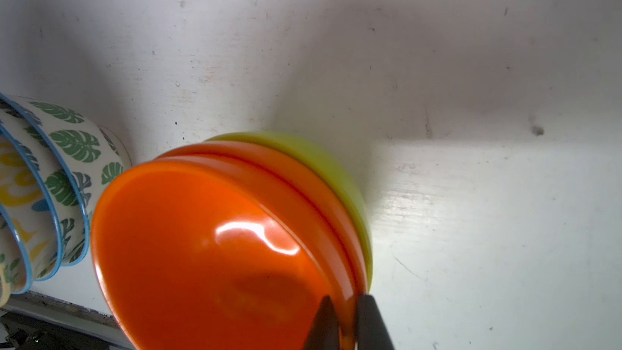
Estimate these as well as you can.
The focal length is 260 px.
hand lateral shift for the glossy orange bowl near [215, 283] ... Left 6.9 cm.
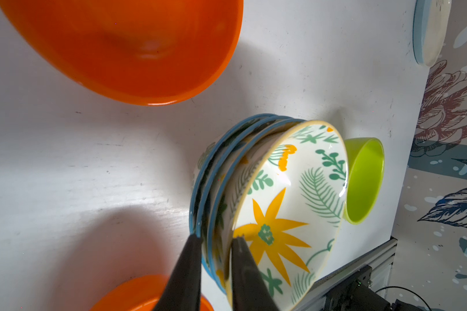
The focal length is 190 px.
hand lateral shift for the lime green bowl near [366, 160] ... Right 21.6 cm.
